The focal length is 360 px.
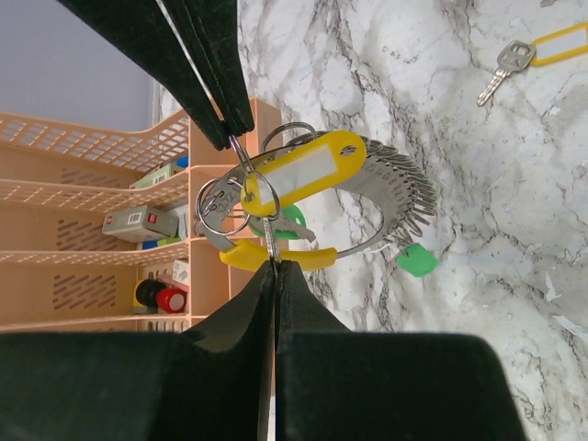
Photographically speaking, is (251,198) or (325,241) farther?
(325,241)

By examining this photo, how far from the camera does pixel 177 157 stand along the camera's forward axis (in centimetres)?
55.8

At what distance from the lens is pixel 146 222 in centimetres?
49.1

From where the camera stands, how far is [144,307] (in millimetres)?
550

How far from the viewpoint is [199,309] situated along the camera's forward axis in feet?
1.23

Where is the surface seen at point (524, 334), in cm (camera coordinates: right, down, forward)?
(16.4, 7.9, 25.8)

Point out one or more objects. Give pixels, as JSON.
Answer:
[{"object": "green-tagged key", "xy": [418, 260]}]

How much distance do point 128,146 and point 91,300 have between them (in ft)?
0.77

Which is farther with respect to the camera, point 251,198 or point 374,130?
point 374,130

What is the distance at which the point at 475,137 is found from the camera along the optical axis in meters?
0.29

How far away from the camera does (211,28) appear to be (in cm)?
9.2

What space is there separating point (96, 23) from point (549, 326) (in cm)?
30.2

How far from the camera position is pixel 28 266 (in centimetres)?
47.8

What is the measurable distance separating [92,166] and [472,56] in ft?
1.77

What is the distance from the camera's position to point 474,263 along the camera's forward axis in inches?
11.21

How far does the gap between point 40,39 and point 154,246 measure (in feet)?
1.20

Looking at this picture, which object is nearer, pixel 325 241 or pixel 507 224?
pixel 507 224

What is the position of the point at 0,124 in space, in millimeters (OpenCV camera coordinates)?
(-361, -123, 433)
